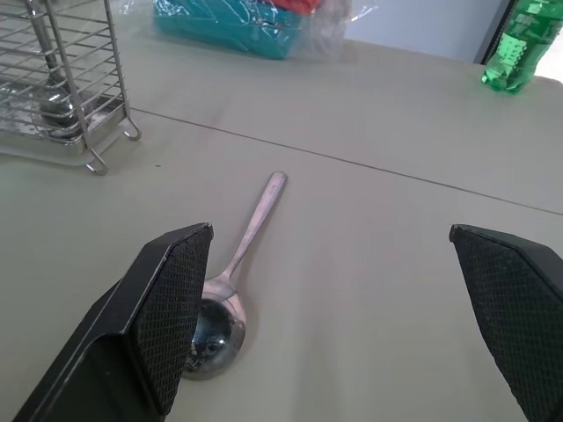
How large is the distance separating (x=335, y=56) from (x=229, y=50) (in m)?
0.153

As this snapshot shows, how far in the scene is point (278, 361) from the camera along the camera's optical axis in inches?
6.42

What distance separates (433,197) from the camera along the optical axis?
0.279 meters

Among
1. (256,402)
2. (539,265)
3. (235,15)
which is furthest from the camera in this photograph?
(235,15)

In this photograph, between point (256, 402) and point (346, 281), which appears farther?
point (346, 281)

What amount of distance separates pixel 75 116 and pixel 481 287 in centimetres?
27.1

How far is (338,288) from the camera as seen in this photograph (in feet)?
0.643

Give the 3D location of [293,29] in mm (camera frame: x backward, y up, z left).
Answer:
(-458, 239, -20)

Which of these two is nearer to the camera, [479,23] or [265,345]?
[265,345]

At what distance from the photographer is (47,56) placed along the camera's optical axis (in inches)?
9.44

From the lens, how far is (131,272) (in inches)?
2.69

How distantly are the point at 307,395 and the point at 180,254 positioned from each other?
0.109 m

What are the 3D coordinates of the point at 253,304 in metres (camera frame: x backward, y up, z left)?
(-0.184, -0.050, 0.013)

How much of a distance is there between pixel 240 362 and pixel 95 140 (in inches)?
7.89

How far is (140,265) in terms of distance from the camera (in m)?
0.070

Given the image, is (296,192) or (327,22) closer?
(296,192)

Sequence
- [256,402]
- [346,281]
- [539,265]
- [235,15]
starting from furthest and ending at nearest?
[235,15], [346,281], [256,402], [539,265]

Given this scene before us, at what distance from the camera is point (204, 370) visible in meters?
0.155

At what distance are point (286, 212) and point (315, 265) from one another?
0.159 ft

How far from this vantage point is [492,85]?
1.654 feet

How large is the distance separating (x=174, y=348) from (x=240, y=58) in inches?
17.97

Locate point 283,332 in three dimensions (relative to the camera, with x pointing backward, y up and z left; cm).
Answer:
(-17.4, -6.2, -0.3)

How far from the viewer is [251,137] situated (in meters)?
0.314
